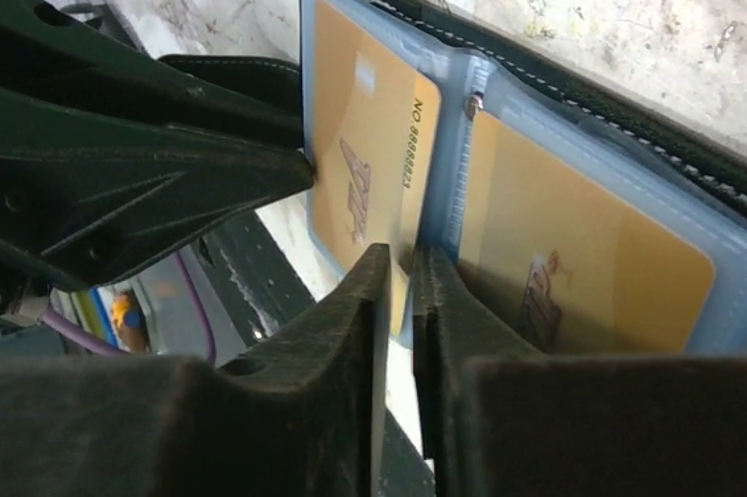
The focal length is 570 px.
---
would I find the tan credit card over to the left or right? right
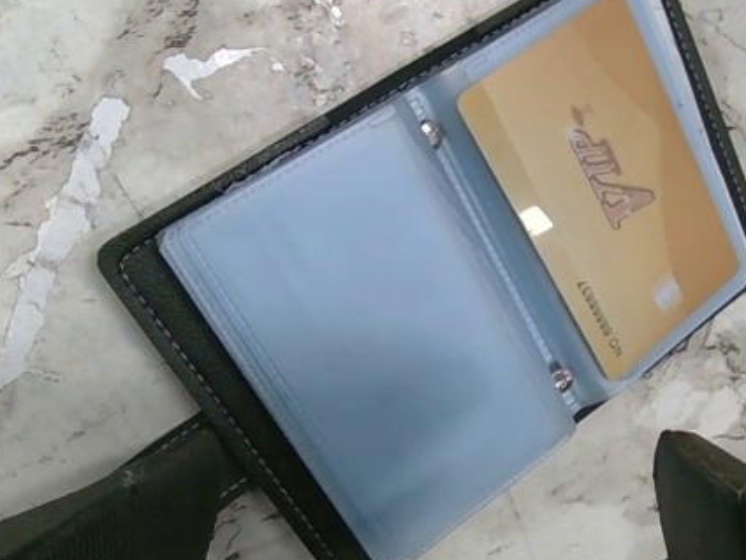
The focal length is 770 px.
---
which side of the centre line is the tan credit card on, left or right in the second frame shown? right
